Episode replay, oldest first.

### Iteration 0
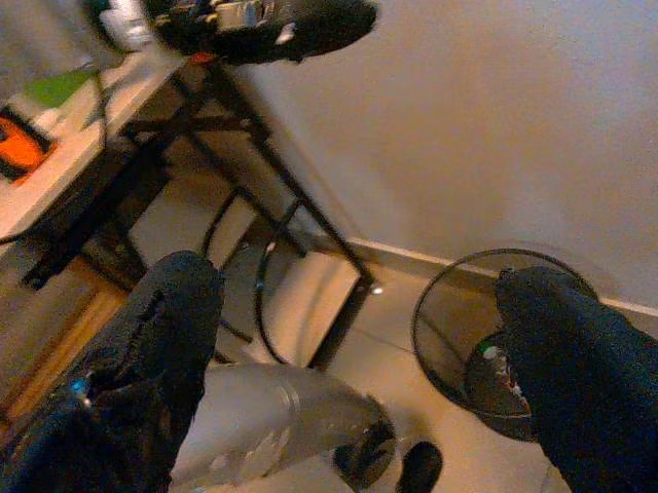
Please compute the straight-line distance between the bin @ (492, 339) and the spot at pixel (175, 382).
30 inches

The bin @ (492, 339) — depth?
29 inches


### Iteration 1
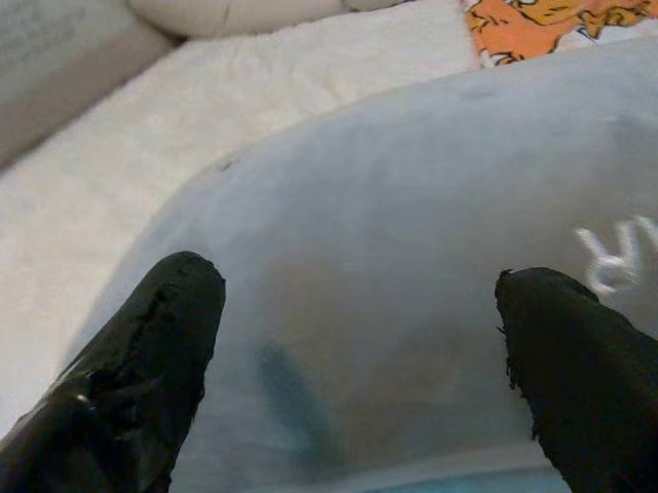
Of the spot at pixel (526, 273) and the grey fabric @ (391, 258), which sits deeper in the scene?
the grey fabric @ (391, 258)

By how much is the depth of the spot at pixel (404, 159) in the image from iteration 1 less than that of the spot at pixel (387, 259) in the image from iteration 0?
32 inches

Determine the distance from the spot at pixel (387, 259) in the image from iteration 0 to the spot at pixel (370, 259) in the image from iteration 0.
2 inches

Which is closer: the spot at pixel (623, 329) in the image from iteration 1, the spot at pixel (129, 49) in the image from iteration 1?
the spot at pixel (623, 329) in the image from iteration 1

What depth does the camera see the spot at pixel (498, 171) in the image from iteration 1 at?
5 inches

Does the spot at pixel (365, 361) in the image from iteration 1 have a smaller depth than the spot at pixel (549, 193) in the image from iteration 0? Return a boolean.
true

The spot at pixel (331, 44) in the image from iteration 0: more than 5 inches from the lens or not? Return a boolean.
true

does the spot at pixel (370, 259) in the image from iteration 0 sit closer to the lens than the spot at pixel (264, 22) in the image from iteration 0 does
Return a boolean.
false

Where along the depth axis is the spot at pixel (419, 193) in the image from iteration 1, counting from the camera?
6 inches

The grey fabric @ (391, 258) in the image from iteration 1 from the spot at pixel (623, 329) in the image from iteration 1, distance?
3 inches

